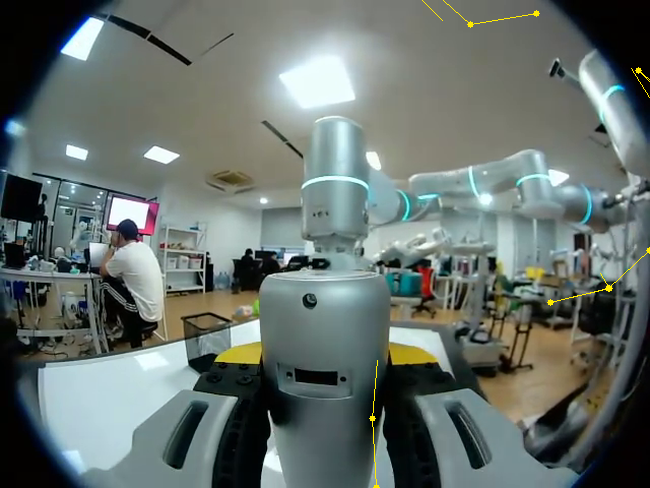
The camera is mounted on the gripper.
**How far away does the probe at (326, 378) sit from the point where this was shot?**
0.2 ft

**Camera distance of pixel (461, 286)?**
13.8 ft

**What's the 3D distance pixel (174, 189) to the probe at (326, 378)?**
18.0 ft

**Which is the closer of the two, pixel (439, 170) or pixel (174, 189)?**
pixel (439, 170)

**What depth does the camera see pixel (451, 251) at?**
5.4 ft

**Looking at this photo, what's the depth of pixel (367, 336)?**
0.2 ft

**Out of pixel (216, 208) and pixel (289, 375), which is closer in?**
pixel (289, 375)

